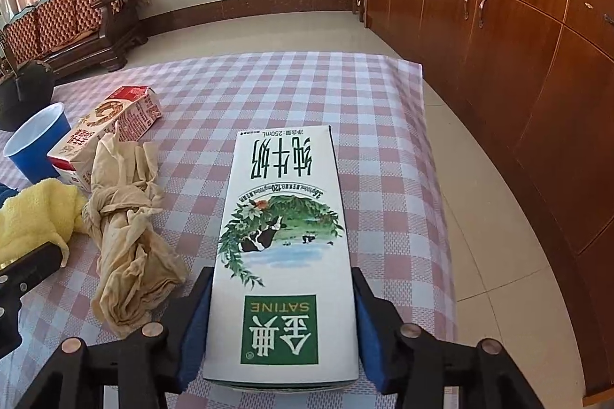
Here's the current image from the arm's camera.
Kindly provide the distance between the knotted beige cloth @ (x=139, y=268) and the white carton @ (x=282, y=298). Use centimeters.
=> Roughly 6.2 centimeters
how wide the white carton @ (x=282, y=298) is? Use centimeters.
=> Roughly 5.1 centimeters
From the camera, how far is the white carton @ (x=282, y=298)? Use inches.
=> Roughly 3.9 inches
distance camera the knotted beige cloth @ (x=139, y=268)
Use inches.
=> Roughly 4.3 inches
